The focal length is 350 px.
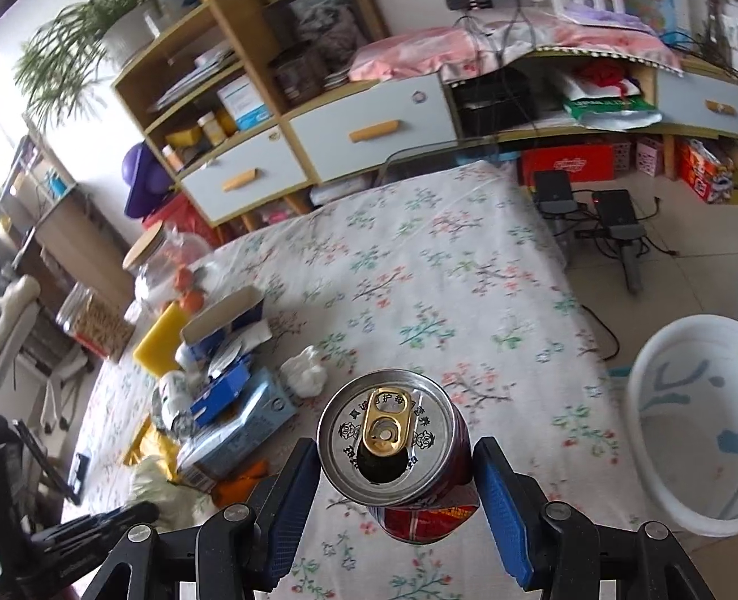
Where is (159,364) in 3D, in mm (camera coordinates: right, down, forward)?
(-254, 67, 362)

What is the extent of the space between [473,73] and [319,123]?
369 mm

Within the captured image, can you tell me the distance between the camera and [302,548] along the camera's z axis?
201 mm

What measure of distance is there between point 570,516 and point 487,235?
0.31 metres

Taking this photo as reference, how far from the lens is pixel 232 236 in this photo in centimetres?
116.1

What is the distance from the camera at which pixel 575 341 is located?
0.23 metres

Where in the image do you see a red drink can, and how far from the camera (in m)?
(395, 440), 0.103 m

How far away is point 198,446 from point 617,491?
30.9 centimetres

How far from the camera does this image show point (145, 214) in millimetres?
1015

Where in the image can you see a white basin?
(719,428)

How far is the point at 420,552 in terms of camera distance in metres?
0.17

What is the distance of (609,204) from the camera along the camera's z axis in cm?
56.9

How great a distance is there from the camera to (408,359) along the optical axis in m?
0.28

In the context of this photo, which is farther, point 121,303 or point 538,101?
point 121,303

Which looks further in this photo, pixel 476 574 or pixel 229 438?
pixel 229 438

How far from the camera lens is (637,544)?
0.05m

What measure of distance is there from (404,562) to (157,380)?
393 millimetres

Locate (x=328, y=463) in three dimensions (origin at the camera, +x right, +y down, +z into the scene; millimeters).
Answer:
(-14, 54, 106)

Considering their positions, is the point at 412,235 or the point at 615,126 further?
the point at 615,126
